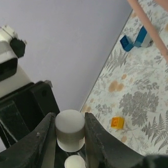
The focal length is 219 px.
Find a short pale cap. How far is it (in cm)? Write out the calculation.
Pixel: (70, 131)
Opposite edges: (70, 109), (70, 152)
Size in pixels = 152 - 109 = 43 px
True size ~ 2.8 cm
Distance = focal length * true size / size in pixels = 219 * 2.8 / 43 = 14.3 cm
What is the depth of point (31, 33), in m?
0.834
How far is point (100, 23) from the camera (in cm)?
92.6
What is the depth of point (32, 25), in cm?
82.7
